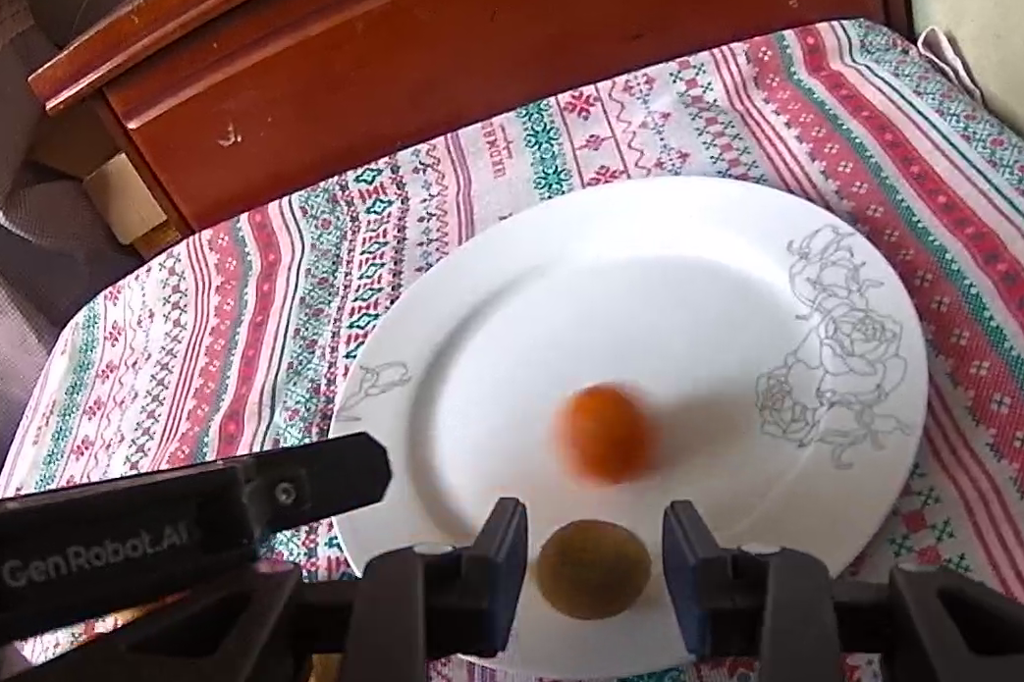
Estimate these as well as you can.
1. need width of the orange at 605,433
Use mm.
30 mm.
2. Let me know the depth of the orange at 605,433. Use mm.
213 mm.
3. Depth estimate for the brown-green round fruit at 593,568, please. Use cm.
14.2 cm.
